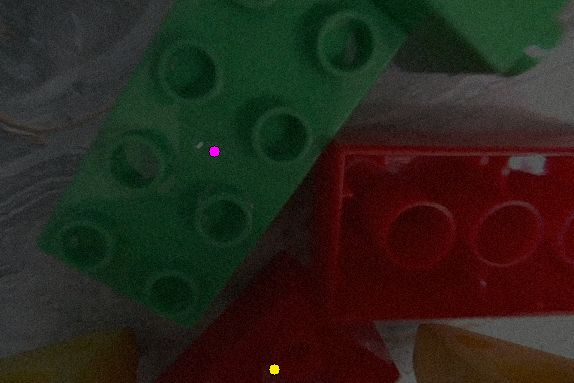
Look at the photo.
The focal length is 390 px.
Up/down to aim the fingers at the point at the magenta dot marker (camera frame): up
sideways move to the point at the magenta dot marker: left: 1.0 cm
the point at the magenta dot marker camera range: 6.1 cm
